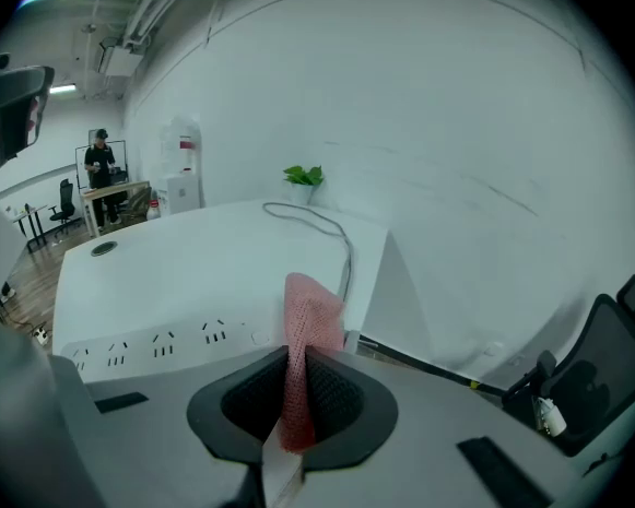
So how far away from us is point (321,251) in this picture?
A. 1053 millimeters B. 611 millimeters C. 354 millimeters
C. 354 millimeters
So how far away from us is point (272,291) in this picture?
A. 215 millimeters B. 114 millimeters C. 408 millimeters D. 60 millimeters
A. 215 millimeters
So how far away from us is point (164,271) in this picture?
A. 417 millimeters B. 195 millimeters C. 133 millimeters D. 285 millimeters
B. 195 millimeters
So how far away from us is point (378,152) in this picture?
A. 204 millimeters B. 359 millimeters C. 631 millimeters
C. 631 millimeters
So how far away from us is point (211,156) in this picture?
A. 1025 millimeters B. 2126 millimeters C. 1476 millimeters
A. 1025 millimeters
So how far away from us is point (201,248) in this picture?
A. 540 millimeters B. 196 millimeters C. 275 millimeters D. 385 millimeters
C. 275 millimeters
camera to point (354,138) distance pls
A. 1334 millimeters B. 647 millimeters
B. 647 millimeters
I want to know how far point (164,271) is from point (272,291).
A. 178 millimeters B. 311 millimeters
A. 178 millimeters
